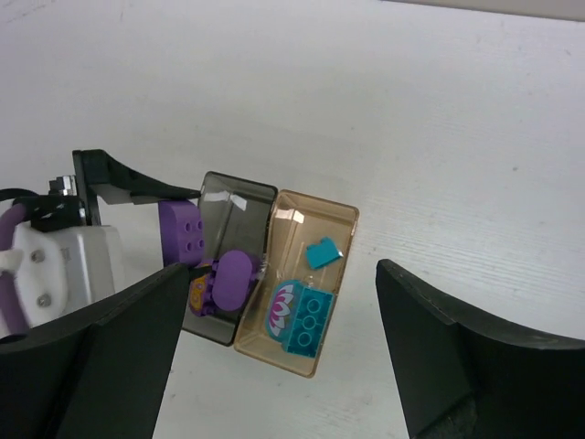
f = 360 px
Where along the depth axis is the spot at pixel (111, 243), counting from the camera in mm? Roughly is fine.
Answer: 179
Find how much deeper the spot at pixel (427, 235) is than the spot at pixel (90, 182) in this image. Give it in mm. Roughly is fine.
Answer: 158
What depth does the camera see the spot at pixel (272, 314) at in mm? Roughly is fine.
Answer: 363
